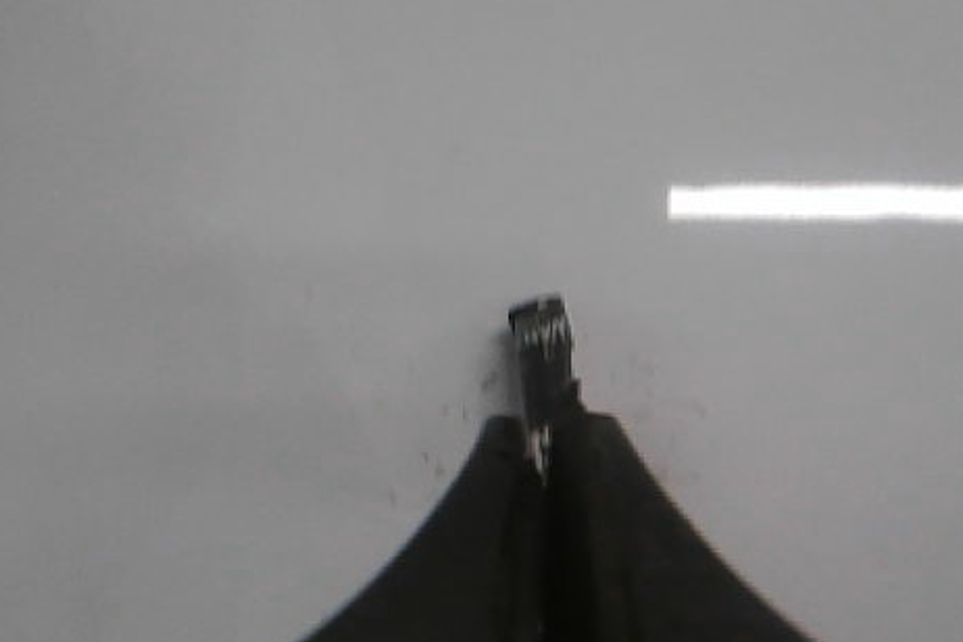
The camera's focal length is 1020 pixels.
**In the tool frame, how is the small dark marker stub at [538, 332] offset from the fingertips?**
Left 0.3 cm; down 8.4 cm; forward 24.5 cm

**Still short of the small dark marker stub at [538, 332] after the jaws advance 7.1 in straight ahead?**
Yes

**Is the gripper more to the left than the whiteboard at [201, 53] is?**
No

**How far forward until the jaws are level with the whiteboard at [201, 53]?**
~29.1 cm

